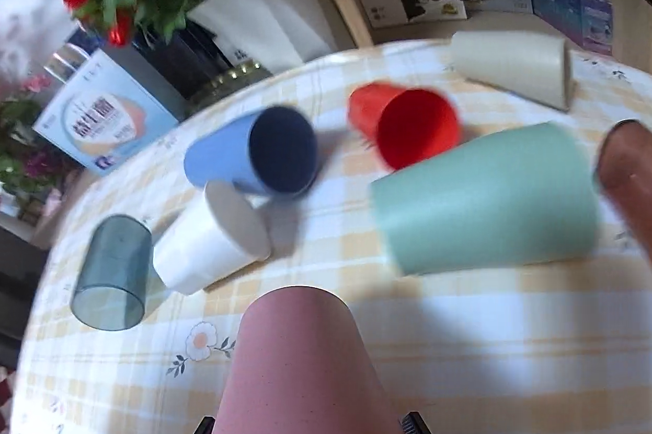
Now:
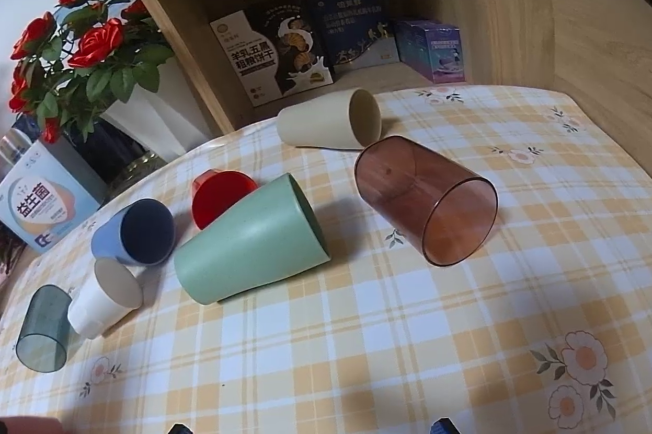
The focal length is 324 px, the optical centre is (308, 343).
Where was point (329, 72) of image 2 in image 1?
[464, 7]
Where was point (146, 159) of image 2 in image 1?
[234, 74]
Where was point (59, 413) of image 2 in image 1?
[134, 390]
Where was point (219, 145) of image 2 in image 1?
[353, 59]
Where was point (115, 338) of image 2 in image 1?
[226, 296]
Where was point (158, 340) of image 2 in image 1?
hidden
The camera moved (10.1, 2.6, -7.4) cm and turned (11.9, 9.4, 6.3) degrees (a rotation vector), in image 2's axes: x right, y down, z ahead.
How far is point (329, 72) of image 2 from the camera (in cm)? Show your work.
Match in image 1: (464, 7)
Lens distortion: too large to triangulate
Estimated depth ~ 46.9 cm
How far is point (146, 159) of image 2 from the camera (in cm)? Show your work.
Match in image 1: (234, 74)
Lens distortion: too large to triangulate
Estimated depth ~ 59.8 cm
